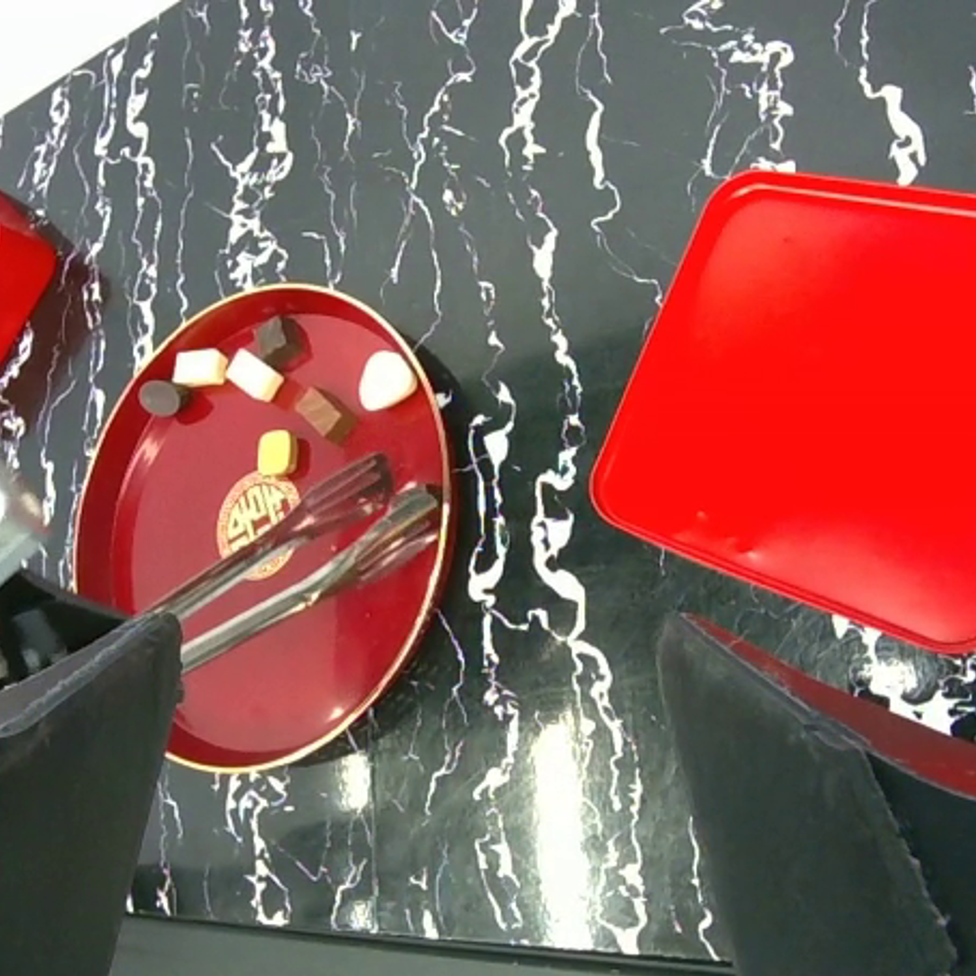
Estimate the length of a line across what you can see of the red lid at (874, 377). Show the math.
True size ≈ 18.7 cm
Endpoints: (793, 595), (943, 194)
Size in the image = √((943 − 793)² + (595 − 194)²) = 428 px
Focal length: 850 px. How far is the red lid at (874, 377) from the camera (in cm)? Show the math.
Distance from the camera = focal length × true size ÷ size in the image = 850 × 18.7 ÷ 428 = 37.1 cm
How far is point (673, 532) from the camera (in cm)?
40.2
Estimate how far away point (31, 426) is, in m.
0.688
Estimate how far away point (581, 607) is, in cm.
42.2
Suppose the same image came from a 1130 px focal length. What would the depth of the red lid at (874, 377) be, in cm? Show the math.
Distance from the camera = focal length × true size ÷ size in the image = 1130 × 18.7 ÷ 428 = 49.4 cm
